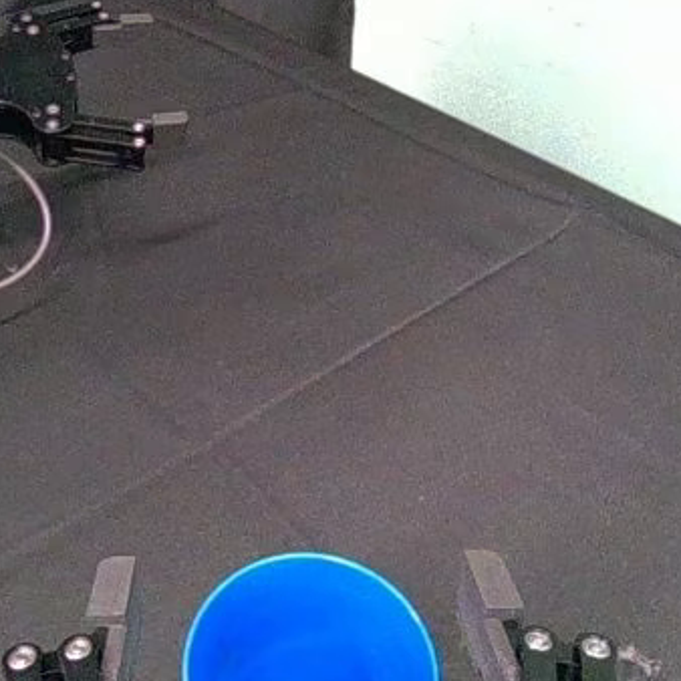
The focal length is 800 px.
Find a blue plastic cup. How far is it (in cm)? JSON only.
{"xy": [307, 647], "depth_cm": 23.5}
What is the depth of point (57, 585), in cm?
31.8
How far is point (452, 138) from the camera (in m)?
0.593
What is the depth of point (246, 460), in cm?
36.6
